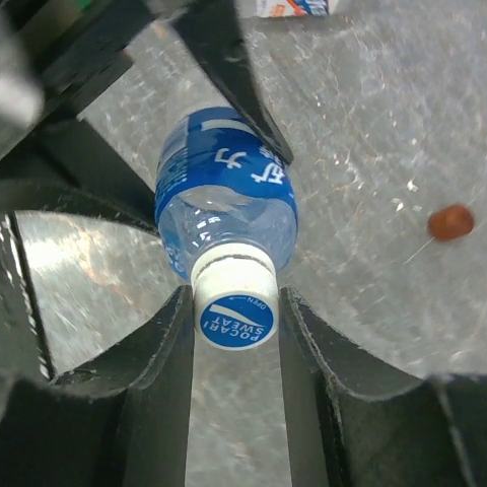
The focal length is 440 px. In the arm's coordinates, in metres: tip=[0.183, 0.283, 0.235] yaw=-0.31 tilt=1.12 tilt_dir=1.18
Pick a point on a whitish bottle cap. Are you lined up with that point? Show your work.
Whitish bottle cap: pixel (235, 305)
Going straight down, the gripper lands at: (237, 294)
Gap right in the image ≈ -0.003 m
Gap up in the image ≈ -0.005 m
Image right, in the arm's axes = (cos(yaw), sin(yaw)) = (cos(-0.31), sin(-0.31)) = (0.952, -0.305)
Image up, in the arm's axes = (-sin(yaw), cos(yaw)) = (0.305, 0.952)
Move = gap right * image right + gap up * image up = -0.003 * (0.952, -0.305) + (-0.005) * (0.305, 0.952) = (-0.004, -0.004) m
Target = tip + move = (0.183, 0.283) + (-0.004, -0.004) = (0.179, 0.279) m
Length of the move = sqrt((-0.004)^2 + (-0.004)^2) = 0.006 m
Lined up (within 0.02 m)? 0.006 < 0.02, so yes
